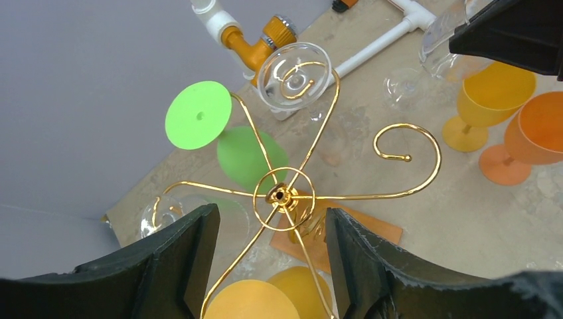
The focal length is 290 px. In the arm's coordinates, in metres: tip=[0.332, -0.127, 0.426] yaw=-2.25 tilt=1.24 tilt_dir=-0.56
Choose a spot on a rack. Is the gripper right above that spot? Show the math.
Rack: pixel (279, 196)
Spot straight below the gripper: (349, 256)
Gap right in the image ≈ -0.026 m
Gap up in the image ≈ 0.030 m
Image right, in the arm's axes = (cos(yaw), sin(yaw)) = (cos(-2.25), sin(-2.25)) = (-0.628, -0.778)
Image up, in the arm's axes = (-sin(yaw), cos(yaw)) = (0.778, -0.628)
Move = gap right × image right + gap up × image up = -0.026 × (-0.628, -0.778) + 0.030 × (0.778, -0.628) = (0.040, 0.001) m
Goal = tip + move = (0.332, -0.127) + (0.040, 0.001) = (0.372, -0.126) m
Distance to move = √(0.040² + 0.001²) = 0.040 m
Lined up (within 0.02 m)? 0.040 ≥ 0.02, so no
